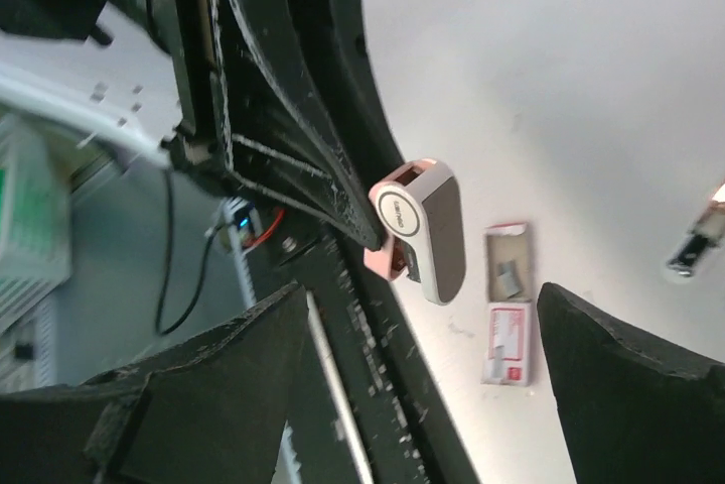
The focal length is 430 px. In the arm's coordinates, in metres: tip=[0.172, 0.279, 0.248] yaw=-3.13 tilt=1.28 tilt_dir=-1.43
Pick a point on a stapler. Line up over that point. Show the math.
Stapler: pixel (416, 194)
Going straight down, the gripper lands at: (544, 358)
Offset right in the image ≈ -0.004 m
Offset up in the image ≈ 0.040 m
Image right, in the arm's axes = (cos(yaw), sin(yaw)) = (cos(-3.13), sin(-3.13)) = (-1.000, -0.012)
Image up, in the arm's axes = (-sin(yaw), cos(yaw)) = (0.012, -1.000)
Move = offset right * image right + offset up * image up = -0.004 * (-1.000, -0.012) + 0.040 * (0.012, -1.000) = (0.004, -0.040) m
Goal = tip + move = (0.172, 0.279) + (0.004, -0.040) = (0.176, 0.239) m
Length of the move = sqrt(0.004^2 + (-0.040)^2) = 0.040 m
Lined up before moving (within 0.02 m)? 0.040 >= 0.02, so no
